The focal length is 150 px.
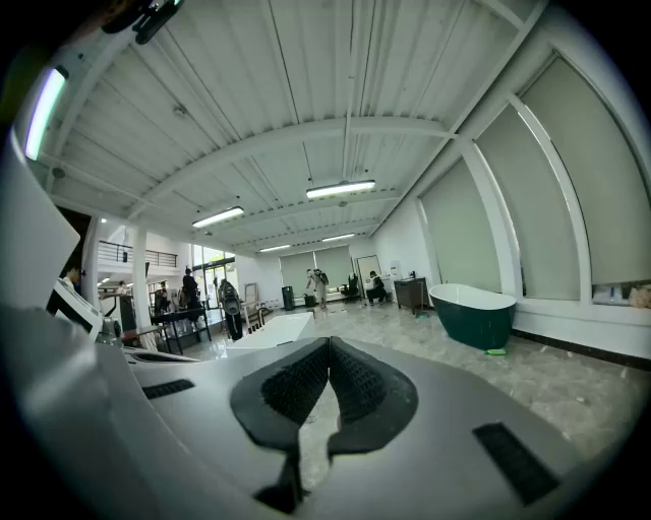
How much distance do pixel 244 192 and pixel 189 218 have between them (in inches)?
70.76

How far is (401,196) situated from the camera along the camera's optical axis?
355.9cm

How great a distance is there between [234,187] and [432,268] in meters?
4.517

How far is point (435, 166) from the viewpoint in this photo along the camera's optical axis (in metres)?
2.328

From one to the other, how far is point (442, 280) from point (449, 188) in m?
1.984

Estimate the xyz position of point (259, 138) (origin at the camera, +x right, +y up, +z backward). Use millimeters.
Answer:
(-884, 1582, -1559)

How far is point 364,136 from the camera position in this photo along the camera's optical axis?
1.930m

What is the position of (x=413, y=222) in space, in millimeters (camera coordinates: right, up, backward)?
(2187, 1020, -3645)

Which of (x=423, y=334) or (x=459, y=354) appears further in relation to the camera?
(x=423, y=334)

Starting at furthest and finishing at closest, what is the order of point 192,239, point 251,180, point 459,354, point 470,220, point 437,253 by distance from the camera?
point 192,239
point 437,253
point 251,180
point 470,220
point 459,354

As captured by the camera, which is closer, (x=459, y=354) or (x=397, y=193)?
(x=459, y=354)

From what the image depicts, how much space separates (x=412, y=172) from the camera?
2851mm

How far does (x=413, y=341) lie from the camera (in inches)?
80.25

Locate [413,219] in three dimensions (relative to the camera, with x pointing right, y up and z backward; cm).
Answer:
(216.7, 108.9, -360.1)

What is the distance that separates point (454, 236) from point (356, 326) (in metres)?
2.813

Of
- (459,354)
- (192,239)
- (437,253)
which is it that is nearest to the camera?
(459,354)

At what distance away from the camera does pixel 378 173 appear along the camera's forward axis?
287.4 centimetres

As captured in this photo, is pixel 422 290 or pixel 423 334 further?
pixel 422 290

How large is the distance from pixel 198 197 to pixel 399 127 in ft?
11.975

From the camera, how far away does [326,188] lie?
2575mm

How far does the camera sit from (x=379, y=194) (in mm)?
3603

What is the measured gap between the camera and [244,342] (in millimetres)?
1538

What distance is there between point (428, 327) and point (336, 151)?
3419mm
